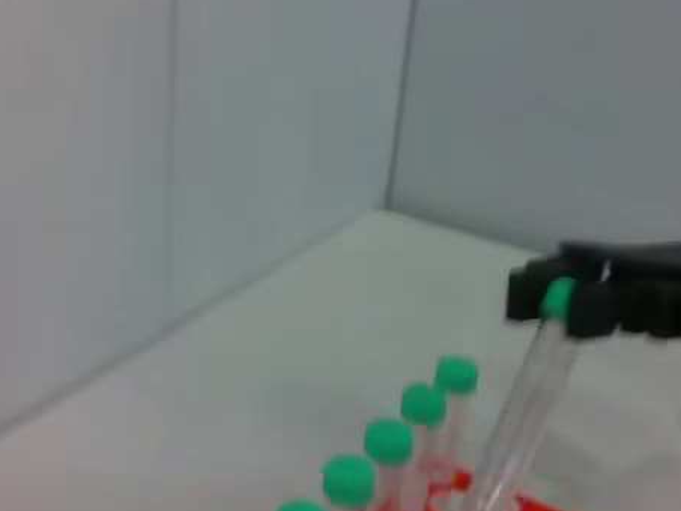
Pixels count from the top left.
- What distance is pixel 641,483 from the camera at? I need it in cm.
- 58.4 cm
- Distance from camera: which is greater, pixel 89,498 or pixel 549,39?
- pixel 549,39
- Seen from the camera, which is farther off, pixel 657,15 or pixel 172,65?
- pixel 657,15
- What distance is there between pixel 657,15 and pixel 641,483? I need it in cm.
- 41.8 cm
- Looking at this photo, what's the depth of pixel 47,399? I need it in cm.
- 57.3 cm
